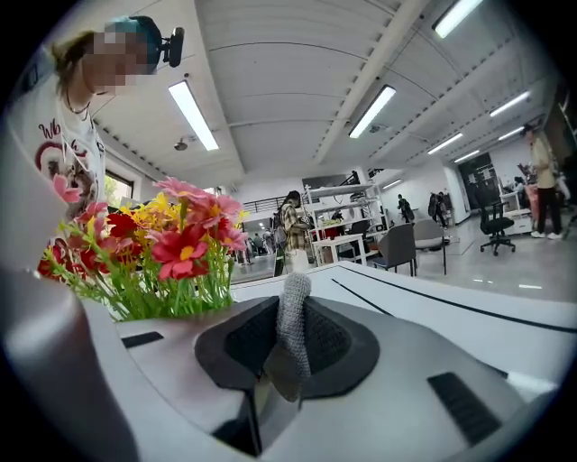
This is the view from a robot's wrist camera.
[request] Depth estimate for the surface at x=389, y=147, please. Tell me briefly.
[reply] Measured from the camera, the surface at x=389, y=147 is 2.97 metres away.
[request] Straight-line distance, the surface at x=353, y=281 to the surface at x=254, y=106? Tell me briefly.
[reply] Measured point to point, the surface at x=353, y=281 and the surface at x=254, y=106 are 2.51 metres apart.
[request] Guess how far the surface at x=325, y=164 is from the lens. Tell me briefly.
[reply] The surface at x=325, y=164 is at a depth of 3.82 metres.
